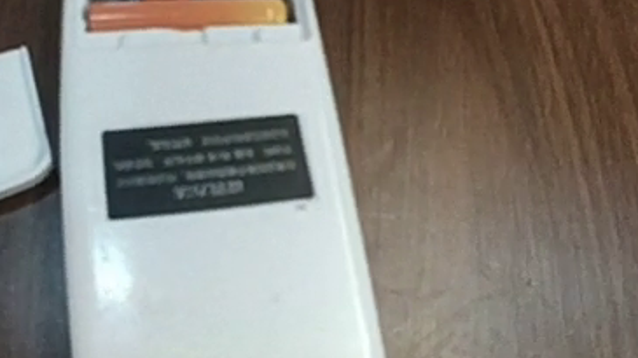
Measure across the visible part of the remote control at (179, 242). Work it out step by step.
Actual size ≈ 5.2 cm
Opposite edges: (65, 258), (358, 219)
Size in pixels = √((358 − 65)² + (258 − 219)²) = 296 px
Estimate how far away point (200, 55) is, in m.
0.115
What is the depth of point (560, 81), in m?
0.153
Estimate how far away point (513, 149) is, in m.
0.140
